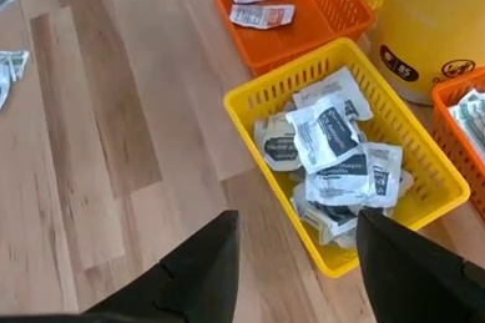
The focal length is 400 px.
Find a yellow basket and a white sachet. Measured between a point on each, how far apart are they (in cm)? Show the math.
Yellow basket: pixel (256, 100), depth ≈ 32.0 cm
White sachet: pixel (326, 136), depth ≈ 29.9 cm
Gap in the image plane ≈ 6.0 cm
Depth gap = 32.0 − 29.9 = 2.1 cm
Straight-line distance = √(gap in the image plane² + depth gap²) = √(6.0² + 2.1²) = 6.4 cm
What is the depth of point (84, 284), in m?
0.31
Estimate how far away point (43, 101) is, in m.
0.38
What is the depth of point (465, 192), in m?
0.26
